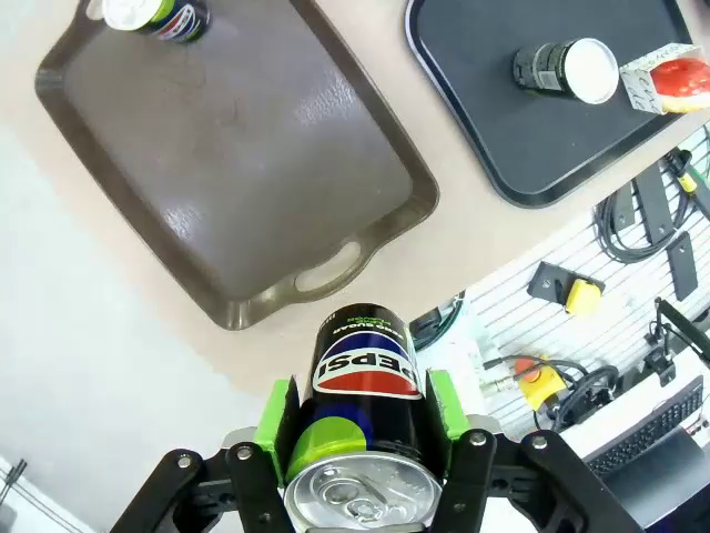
1. Ranking the point at 591,184 and the can at 366,372 by distance from the camera, which comes out farther?
point at 591,184
2. quick check: the point at 107,393 or the point at 449,88 closer to cam?
point at 449,88
3. How far does the point at 99,288 lie from the point of view of this shot? I need it in centimetres. Number only.
44.6
4. Give me the range from the camera to the point at 173,464. I need it in centimetres. Number only.
10.0
5. does the point at 139,62 sit closer to the lens than the point at 192,268 does
Write 1 for yes and 0 for no.
1
6. Distance between the point at 591,184 and the can at 366,372 please
I need it in centimetres. Number only.
39.5
